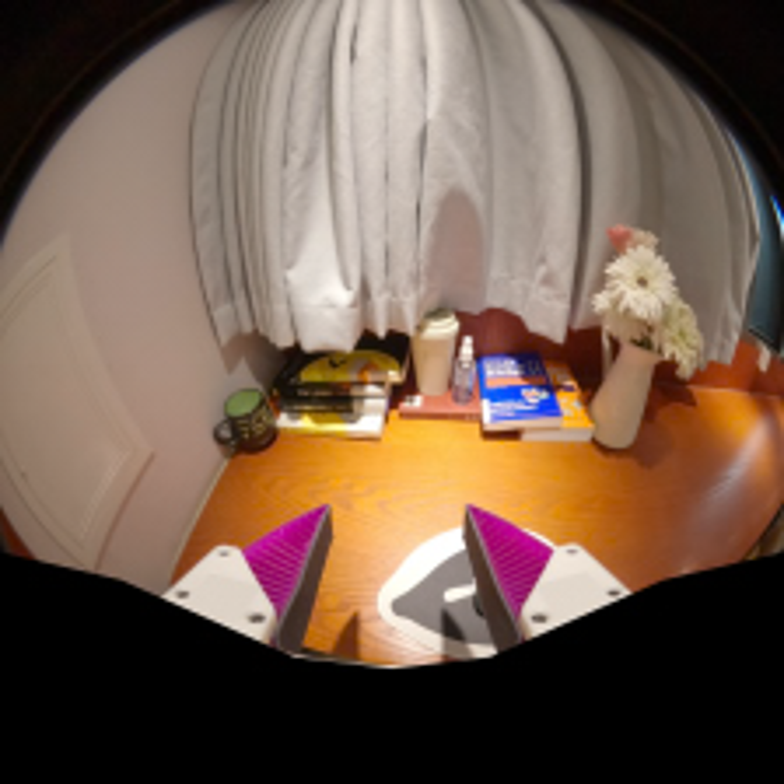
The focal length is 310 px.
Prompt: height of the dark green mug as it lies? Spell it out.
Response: One hundred one millimetres

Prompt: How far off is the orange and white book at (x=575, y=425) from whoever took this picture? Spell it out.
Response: Four hundred eighty-seven millimetres

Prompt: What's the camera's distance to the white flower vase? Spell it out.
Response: Four hundred forty-two millimetres

